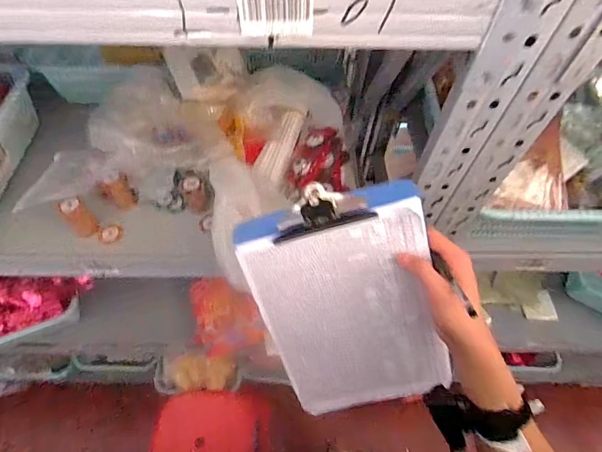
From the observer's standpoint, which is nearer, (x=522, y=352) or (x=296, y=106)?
(x=296, y=106)

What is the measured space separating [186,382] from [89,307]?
0.460 metres

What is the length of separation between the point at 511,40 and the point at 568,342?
1.272 meters

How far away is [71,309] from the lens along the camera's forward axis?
96.1cm

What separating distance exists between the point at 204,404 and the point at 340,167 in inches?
31.21

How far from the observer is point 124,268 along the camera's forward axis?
602 millimetres

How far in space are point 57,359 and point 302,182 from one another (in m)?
1.212

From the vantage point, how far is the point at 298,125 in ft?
2.339

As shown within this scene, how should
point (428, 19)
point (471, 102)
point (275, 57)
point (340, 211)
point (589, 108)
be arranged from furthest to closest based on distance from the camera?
1. point (275, 57)
2. point (589, 108)
3. point (340, 211)
4. point (471, 102)
5. point (428, 19)

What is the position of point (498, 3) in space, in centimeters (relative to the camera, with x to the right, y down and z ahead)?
(14.1, -15.8, 26.4)

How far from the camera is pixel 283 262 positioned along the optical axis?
0.430 meters

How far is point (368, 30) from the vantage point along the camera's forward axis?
0.280 meters

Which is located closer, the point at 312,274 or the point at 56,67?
the point at 312,274

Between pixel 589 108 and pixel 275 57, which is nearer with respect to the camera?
pixel 589 108

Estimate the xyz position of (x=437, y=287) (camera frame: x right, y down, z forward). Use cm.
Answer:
(14.2, 6.4, 39.2)

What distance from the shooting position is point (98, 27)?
27.5 cm

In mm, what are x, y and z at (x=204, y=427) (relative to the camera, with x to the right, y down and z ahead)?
(-266, 554, 1014)

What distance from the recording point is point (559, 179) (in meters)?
0.575

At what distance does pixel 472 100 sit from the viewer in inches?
13.30

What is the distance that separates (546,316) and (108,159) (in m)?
1.174

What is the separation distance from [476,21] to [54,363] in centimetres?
156.4

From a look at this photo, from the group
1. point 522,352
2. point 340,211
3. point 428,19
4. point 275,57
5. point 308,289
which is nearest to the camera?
point 428,19

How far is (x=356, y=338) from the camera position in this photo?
1.571 ft
